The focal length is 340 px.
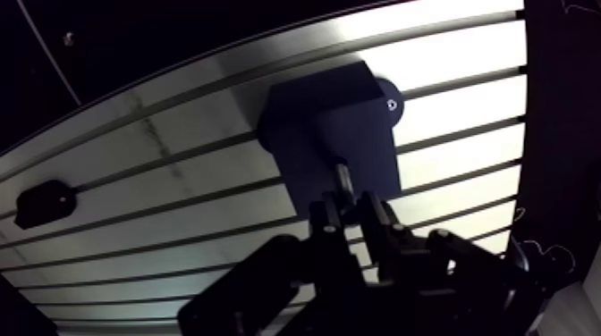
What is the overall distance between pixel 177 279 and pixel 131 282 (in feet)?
0.248

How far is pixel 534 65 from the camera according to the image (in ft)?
3.843

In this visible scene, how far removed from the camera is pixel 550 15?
40.54 inches

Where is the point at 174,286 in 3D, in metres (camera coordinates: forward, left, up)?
(0.411, 0.146, -0.149)

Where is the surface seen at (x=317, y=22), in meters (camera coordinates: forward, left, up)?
(0.227, -0.021, 0.106)

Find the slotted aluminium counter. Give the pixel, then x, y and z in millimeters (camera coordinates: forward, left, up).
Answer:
[455,54], at (236, -132, 92)

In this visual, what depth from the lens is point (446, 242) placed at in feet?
0.406

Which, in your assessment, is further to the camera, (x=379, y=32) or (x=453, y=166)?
(x=453, y=166)

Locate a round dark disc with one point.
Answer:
(389, 102)

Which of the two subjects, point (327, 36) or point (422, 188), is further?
point (422, 188)

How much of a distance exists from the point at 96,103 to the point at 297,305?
0.339 metres

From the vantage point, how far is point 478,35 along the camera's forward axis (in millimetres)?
224

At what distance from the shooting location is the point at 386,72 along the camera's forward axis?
0.813 ft

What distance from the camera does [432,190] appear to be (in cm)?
31.5

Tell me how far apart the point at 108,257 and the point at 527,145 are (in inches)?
69.49

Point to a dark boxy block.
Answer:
[329,125]

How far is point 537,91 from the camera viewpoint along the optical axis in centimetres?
124.0

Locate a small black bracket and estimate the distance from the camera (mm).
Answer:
(42, 201), 313 mm

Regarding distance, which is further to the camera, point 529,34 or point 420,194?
point 529,34

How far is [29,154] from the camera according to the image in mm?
292

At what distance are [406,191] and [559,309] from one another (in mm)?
2954
